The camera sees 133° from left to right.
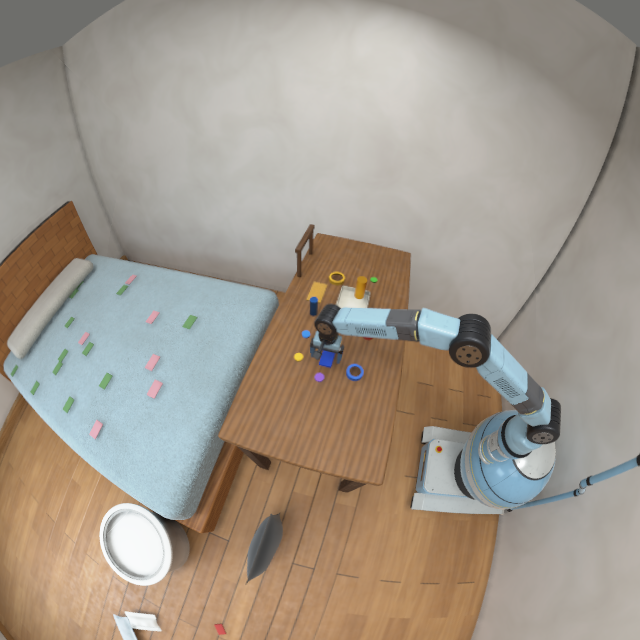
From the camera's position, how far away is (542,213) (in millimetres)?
1216

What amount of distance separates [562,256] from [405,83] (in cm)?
146.3

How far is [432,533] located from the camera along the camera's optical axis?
1227 millimetres

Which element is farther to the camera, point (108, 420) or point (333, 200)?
point (333, 200)

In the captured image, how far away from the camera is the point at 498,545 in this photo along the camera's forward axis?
107.6 centimetres

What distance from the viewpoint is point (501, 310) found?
1878 millimetres

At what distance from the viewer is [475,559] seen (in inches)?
42.08

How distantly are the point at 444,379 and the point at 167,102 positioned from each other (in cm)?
286.8

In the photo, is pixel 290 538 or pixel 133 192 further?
pixel 133 192

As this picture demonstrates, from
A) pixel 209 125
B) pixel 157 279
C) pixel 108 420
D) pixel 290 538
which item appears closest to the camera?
pixel 108 420

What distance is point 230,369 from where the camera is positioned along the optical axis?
1.363 meters

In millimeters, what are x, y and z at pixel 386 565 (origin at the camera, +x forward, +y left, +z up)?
(1115, -386, -1424)

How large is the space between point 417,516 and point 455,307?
1555 millimetres

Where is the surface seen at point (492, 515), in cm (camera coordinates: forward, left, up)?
(125.1, -114.9, -130.3)

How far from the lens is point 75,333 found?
1421 millimetres

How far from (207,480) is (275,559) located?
62.9 cm

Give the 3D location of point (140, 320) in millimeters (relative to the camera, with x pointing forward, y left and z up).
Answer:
(1525, 1164, -3)

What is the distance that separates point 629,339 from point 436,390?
1.386 m

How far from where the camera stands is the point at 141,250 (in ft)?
8.312

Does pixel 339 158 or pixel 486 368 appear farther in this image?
pixel 339 158

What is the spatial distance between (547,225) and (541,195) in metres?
0.220

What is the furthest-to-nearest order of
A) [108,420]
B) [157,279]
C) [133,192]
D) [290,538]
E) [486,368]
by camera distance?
[133,192]
[157,279]
[290,538]
[108,420]
[486,368]

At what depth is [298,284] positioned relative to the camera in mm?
1361
